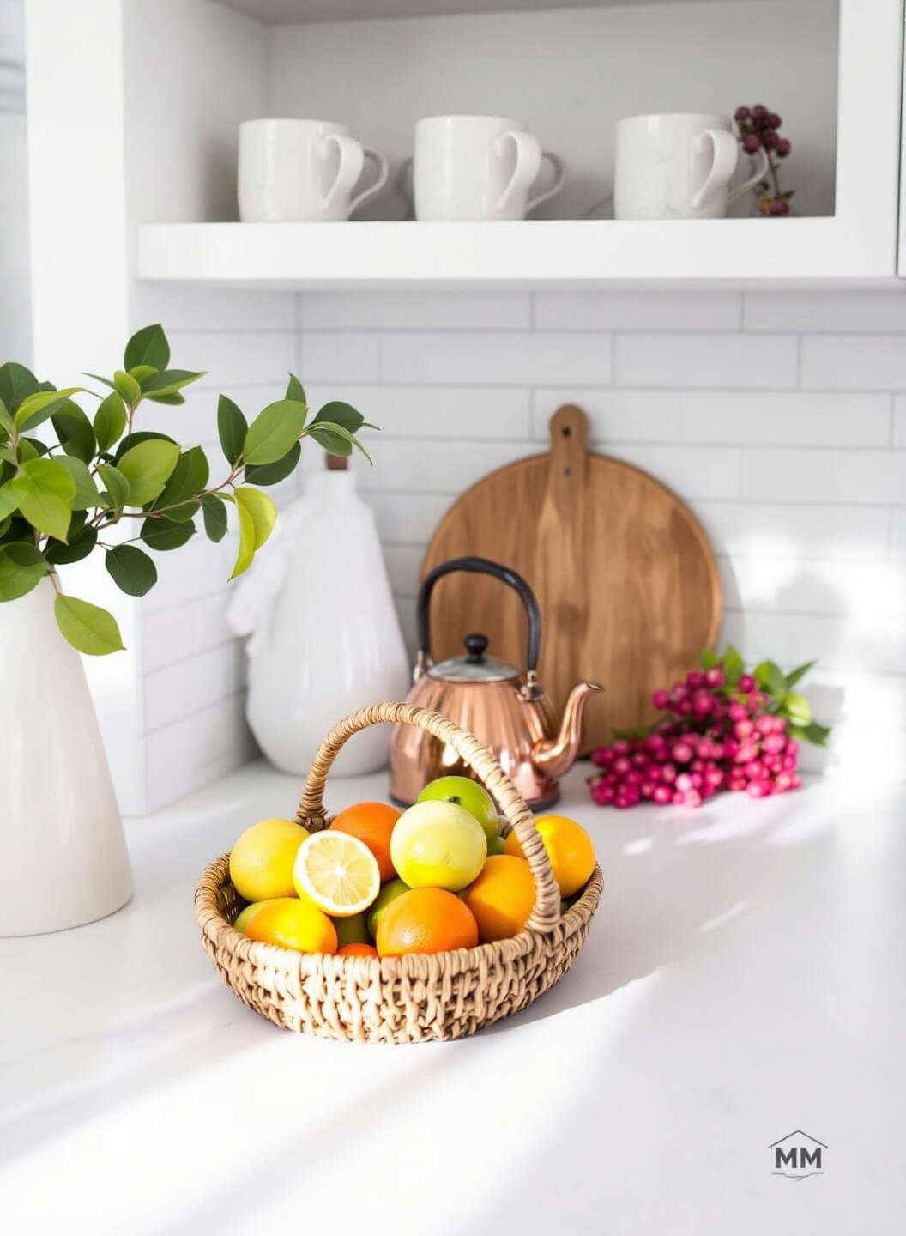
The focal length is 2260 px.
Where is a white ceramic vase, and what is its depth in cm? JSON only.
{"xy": [320, 629], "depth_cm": 217.2}
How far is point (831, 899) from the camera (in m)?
1.86
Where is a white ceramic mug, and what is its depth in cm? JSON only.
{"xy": [678, 167], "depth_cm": 189.4}
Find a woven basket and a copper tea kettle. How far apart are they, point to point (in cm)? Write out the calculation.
Woven basket: at (400, 978), depth ≈ 156.4 cm
Copper tea kettle: at (487, 705), depth ≈ 204.3 cm
Difference in the image plane ≈ 18.2 cm
Depth difference = 204.3 − 156.4 = 47.9 cm
Total distance = √(difference in the image plane² + depth difference²) = √(18.2² + 47.9²) = 51.2 cm
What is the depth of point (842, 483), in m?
2.18
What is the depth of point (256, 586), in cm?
217.5
